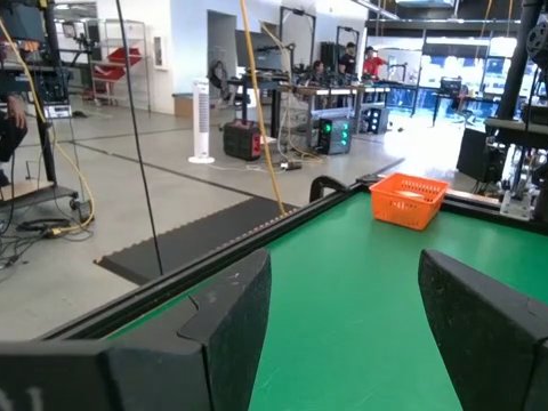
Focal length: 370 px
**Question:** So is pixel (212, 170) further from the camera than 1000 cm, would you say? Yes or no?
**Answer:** no

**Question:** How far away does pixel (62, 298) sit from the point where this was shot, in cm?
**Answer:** approx. 190 cm

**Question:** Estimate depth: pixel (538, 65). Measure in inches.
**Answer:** approx. 25 in

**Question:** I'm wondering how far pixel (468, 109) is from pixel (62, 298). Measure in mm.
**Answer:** approx. 4638 mm

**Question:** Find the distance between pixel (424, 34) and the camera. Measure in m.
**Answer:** approx. 4.60 m

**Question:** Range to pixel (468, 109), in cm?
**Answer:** approx. 445 cm

